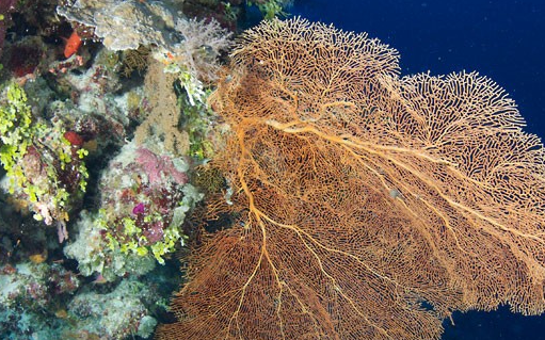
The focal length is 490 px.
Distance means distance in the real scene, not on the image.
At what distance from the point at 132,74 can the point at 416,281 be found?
3.56 meters

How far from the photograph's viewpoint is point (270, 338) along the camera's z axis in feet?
17.1

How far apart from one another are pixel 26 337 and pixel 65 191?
9.04ft

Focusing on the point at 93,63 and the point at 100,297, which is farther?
the point at 100,297

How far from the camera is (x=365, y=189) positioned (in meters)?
4.75

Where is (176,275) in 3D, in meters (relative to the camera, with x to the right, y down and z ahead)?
(-1.20, 1.32, 5.94)

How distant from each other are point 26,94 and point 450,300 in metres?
4.55

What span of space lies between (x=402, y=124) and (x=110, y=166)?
8.42 ft

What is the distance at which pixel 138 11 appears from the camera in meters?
3.72

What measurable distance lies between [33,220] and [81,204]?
24.5 inches

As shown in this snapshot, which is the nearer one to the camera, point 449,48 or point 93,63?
point 93,63

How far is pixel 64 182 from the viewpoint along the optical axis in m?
3.85

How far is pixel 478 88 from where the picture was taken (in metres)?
4.30

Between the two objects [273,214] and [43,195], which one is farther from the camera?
[273,214]

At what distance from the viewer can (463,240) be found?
4.82 meters

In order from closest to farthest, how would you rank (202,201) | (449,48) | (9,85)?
1. (9,85)
2. (202,201)
3. (449,48)

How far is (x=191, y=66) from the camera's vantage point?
3.94 metres

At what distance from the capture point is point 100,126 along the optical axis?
4.14 metres

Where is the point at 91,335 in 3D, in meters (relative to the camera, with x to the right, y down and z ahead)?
(-1.97, 1.80, 5.10)

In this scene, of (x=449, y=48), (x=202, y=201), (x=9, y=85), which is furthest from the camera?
(x=449, y=48)

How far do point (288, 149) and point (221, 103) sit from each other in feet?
2.45

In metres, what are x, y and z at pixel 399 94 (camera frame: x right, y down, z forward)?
(1.09, -0.64, 4.31)

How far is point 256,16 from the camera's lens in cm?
787
